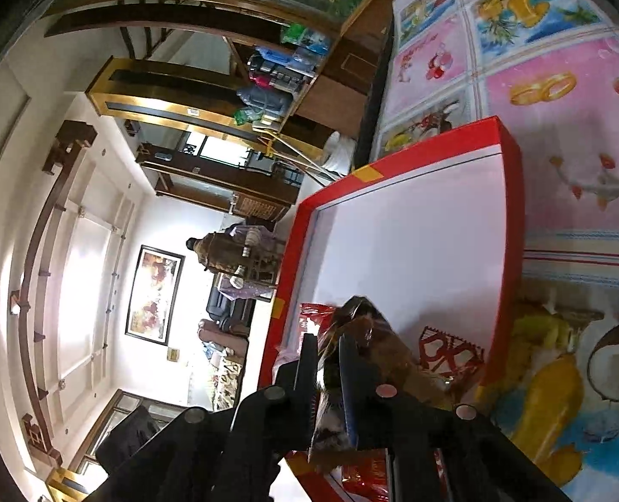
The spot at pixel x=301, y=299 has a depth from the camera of 0.9 ft.
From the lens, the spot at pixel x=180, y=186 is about 14.6 ft away.
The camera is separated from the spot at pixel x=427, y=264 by 0.4 ft.
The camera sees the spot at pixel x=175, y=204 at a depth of 15.3 ft.
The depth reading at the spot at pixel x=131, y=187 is 12.5 ft.
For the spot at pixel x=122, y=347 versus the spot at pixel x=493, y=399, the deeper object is the spot at pixel x=122, y=347.
